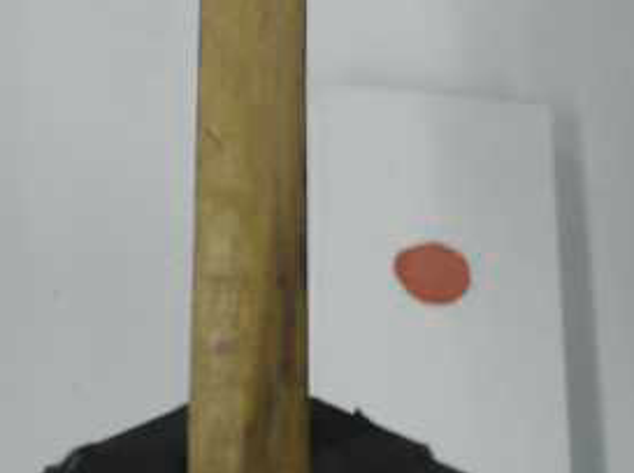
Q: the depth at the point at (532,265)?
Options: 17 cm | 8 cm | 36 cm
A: 36 cm
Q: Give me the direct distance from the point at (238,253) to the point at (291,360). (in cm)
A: 1 cm.
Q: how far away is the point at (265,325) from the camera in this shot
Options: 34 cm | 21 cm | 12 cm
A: 12 cm
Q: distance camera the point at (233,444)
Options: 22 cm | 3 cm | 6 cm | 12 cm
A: 12 cm
